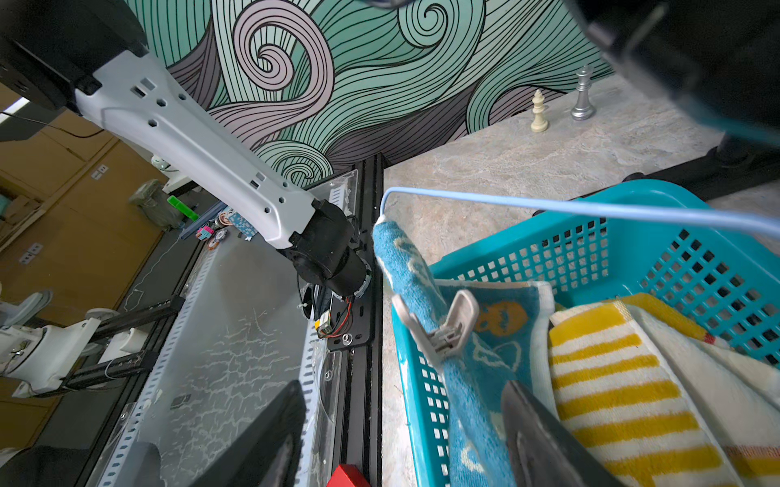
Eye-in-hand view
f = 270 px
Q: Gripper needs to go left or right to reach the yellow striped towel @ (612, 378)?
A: To grasp the yellow striped towel @ (612, 378), the jaws have to slide right.
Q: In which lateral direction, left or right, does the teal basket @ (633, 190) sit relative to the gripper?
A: To center on the teal basket @ (633, 190), the arm must translate right.
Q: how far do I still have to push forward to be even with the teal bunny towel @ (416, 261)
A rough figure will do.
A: The gripper's remaining advance to be level with the teal bunny towel @ (416, 261) is 9 cm.
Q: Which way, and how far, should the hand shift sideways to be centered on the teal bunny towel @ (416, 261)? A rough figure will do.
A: The lateral shift required before the jaws line up with the teal bunny towel @ (416, 261) is 1 cm to the right.
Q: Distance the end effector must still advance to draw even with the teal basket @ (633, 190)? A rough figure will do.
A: Counting only the direction the gripper points, the teal basket @ (633, 190) is ahead of the jaw tips by 17 cm.
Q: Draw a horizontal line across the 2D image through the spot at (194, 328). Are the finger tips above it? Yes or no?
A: No.
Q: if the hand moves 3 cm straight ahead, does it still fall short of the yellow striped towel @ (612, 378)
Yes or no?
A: Yes
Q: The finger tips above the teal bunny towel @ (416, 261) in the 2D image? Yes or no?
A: No.
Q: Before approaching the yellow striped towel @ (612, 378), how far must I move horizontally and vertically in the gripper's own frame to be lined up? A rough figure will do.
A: The sideways and vertical offset from the gripper's axis to the yellow striped towel @ (612, 378) is 14 cm to the right and 7 cm down.
